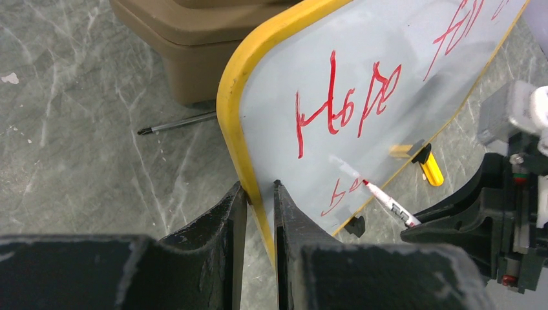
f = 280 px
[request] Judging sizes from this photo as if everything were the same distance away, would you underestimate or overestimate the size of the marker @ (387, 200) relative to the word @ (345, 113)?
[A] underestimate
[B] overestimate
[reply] [A]
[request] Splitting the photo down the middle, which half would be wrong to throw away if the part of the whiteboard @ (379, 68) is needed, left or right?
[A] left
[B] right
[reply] [B]
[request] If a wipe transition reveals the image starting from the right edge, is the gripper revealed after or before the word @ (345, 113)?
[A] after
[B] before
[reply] [A]
